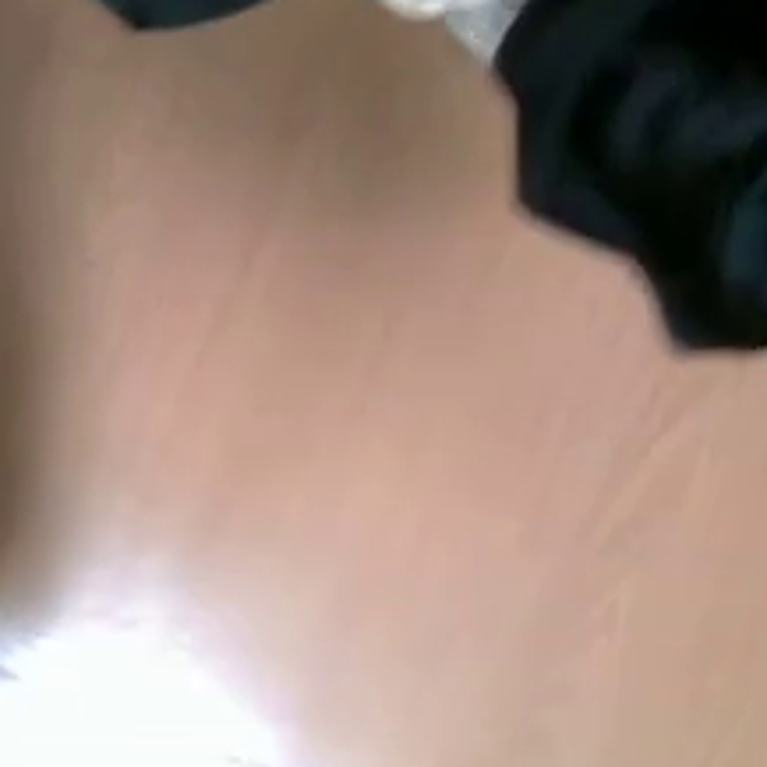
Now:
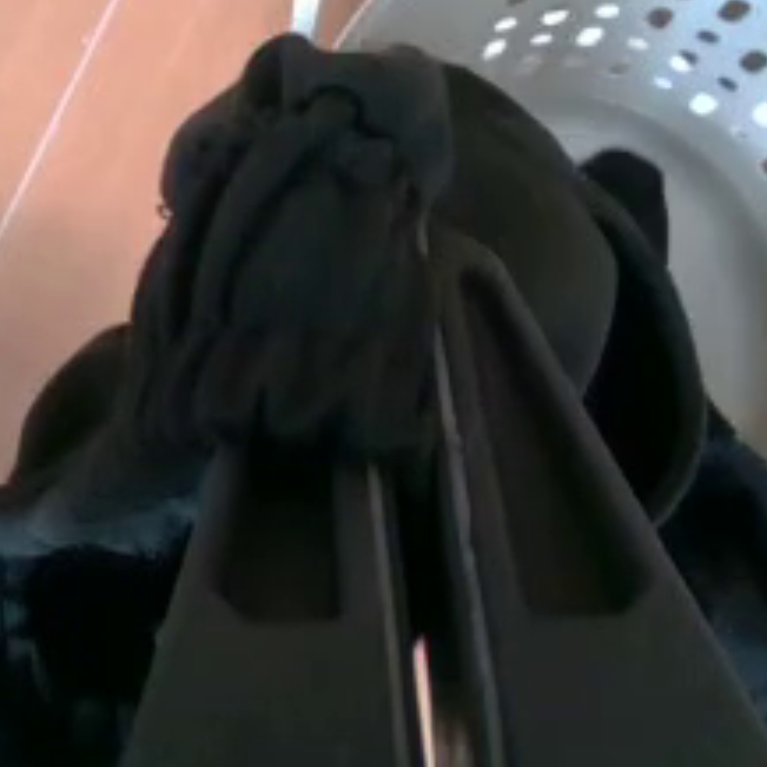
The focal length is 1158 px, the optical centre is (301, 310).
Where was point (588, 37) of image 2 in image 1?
out of view
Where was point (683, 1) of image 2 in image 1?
out of view
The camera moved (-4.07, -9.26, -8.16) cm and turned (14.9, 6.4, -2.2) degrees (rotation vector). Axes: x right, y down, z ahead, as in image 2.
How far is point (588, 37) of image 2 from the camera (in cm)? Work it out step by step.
Same point in image 1: out of view, so can't triangulate
Depth by eye ≈ 71.1 cm
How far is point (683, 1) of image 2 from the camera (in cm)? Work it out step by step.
Same point in image 1: out of view, so can't triangulate
Depth by eye ≈ 66.0 cm
